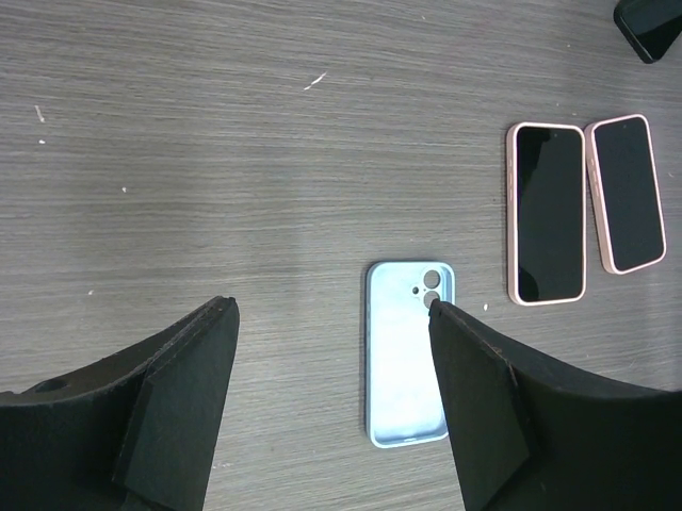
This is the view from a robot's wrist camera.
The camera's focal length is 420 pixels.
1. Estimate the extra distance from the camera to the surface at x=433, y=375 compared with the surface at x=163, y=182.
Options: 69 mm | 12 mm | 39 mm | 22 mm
69 mm
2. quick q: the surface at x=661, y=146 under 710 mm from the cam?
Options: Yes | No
Yes
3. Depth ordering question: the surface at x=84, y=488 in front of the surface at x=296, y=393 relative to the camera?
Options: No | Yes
Yes
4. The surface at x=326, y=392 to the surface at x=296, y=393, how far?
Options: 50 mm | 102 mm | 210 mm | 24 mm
24 mm
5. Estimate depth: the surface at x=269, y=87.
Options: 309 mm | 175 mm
309 mm
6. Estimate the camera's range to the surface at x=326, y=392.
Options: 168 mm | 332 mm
332 mm
